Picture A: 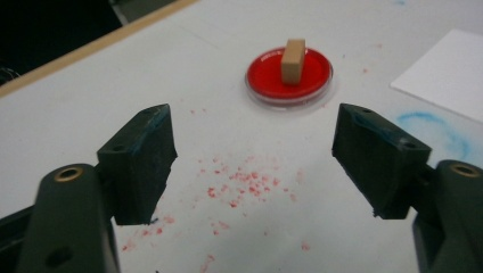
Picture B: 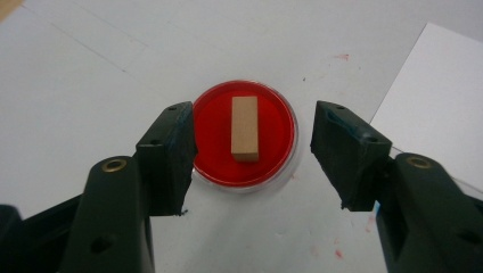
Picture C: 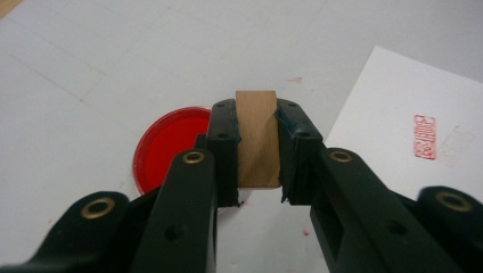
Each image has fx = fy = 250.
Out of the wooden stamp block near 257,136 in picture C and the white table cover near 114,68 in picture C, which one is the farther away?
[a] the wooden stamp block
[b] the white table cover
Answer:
b
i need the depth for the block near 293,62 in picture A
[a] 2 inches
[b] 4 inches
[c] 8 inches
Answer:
c
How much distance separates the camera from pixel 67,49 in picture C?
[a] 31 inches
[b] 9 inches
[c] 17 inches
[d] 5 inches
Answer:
b
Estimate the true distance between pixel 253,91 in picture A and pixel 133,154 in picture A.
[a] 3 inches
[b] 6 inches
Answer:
b
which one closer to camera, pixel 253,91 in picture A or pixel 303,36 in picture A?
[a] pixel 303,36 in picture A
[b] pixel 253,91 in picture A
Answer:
b
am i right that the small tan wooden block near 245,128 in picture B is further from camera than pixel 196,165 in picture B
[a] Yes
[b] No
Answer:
b
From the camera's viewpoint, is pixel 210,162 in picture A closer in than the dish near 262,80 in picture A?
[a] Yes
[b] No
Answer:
a
